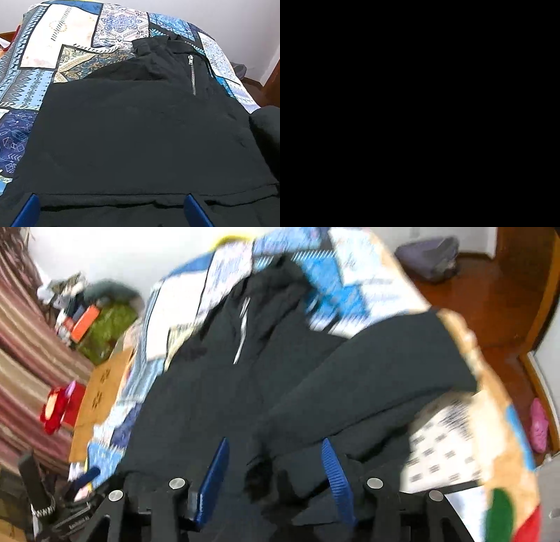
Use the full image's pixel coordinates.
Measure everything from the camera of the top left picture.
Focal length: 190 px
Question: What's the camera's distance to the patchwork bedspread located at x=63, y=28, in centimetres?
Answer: 44.2 cm

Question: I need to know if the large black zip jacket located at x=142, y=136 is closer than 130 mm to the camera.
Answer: no

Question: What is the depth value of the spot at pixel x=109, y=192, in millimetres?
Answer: 169 mm

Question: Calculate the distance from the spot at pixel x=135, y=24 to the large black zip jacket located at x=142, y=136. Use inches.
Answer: 18.2 in

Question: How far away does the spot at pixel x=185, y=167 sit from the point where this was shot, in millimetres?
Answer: 216 mm

